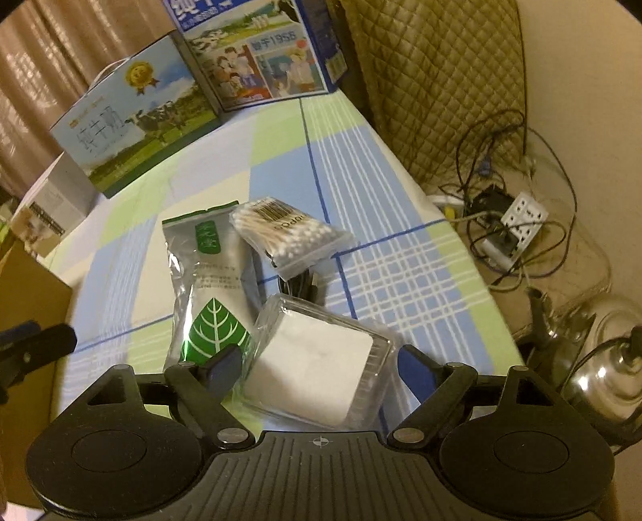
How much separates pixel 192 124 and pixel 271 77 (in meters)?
0.155

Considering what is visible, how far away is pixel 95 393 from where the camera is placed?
0.198 ft

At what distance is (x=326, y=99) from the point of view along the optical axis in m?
0.386

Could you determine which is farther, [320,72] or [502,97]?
[502,97]

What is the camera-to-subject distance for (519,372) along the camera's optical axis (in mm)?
74

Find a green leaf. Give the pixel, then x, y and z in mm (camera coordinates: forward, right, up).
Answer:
(208, 336), at (185, -74, -40)

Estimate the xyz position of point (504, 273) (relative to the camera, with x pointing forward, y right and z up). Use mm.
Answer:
(489, 347, 4)

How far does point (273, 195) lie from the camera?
11.65 inches

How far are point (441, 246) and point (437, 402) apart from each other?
160 millimetres

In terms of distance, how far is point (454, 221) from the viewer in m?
0.561

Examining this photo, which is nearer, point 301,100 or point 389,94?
point 301,100

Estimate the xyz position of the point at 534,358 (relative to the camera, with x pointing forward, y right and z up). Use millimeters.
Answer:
(342, 312, -120)

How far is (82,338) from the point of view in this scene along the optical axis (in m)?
0.282

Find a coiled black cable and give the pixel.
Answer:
[301,287]

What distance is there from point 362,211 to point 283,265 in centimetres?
9.0

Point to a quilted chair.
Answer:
[433, 80]

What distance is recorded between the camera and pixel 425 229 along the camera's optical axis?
0.220 metres

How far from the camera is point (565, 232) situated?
0.484m

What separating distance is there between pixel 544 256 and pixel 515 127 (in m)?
0.330

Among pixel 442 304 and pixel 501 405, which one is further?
pixel 442 304
